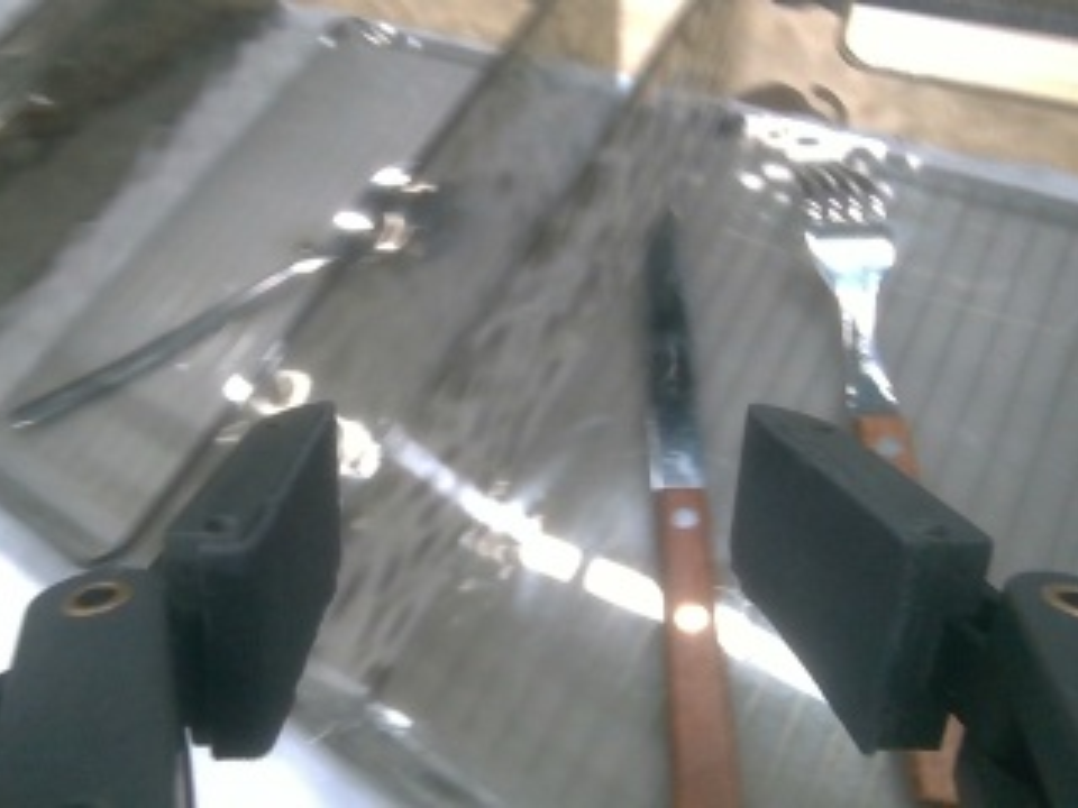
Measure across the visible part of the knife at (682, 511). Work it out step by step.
Physical size ≈ 1.5 cm
Edge pixels: (656, 514), (709, 509)
Size in the image = √((709 - 656)² + (514 - 509)²) = 53 px
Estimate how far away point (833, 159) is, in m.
0.272
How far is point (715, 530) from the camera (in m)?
0.213
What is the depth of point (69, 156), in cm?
34.5
